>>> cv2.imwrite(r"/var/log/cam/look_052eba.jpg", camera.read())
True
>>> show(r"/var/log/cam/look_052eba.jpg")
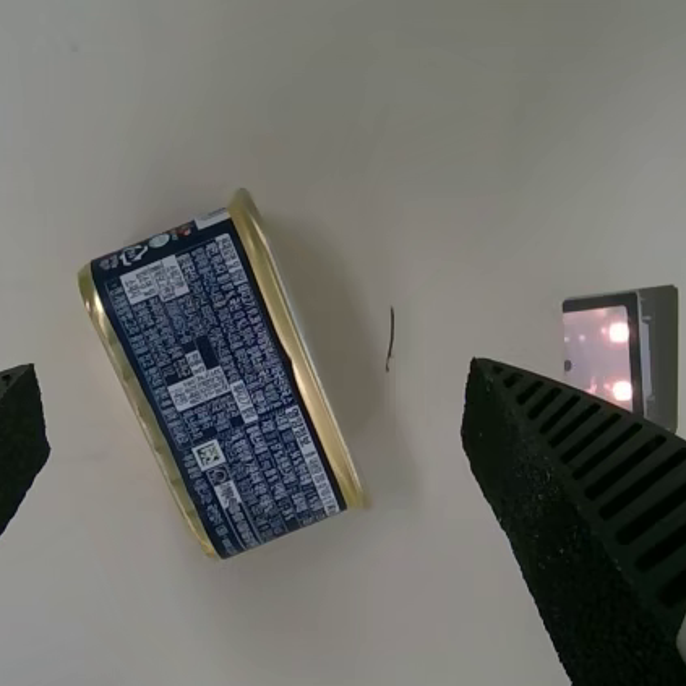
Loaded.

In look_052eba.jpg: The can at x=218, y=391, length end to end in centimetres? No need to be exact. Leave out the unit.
9
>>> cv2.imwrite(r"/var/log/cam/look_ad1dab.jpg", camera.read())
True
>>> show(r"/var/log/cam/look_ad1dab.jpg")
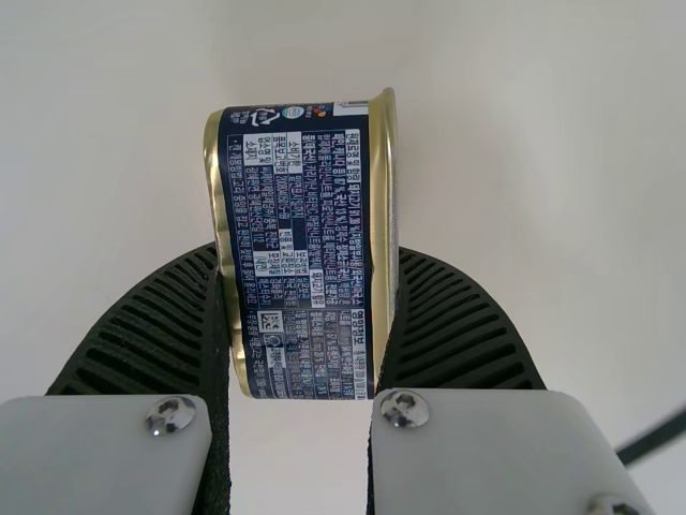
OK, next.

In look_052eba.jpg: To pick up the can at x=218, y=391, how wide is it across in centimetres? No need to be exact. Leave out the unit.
5
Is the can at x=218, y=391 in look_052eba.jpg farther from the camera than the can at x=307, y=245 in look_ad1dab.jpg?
Yes
